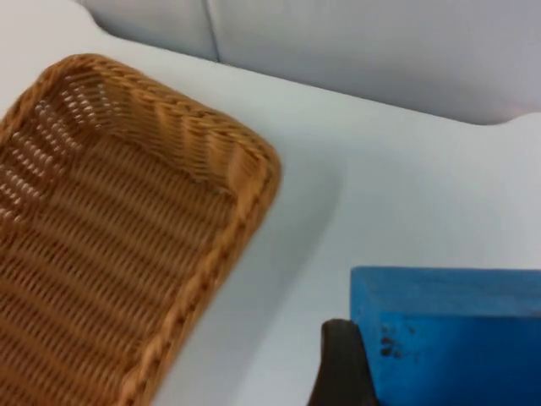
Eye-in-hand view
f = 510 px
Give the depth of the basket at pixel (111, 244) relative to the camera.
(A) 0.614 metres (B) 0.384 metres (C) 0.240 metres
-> B
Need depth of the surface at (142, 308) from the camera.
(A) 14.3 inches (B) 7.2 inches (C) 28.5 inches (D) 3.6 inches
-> A
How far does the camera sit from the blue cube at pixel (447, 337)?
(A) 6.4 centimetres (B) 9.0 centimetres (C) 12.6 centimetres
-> B
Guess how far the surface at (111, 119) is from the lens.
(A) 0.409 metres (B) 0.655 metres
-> A
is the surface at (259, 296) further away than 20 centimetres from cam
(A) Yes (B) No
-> A
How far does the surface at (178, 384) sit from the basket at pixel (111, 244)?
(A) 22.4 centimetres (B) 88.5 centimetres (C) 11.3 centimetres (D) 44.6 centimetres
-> C
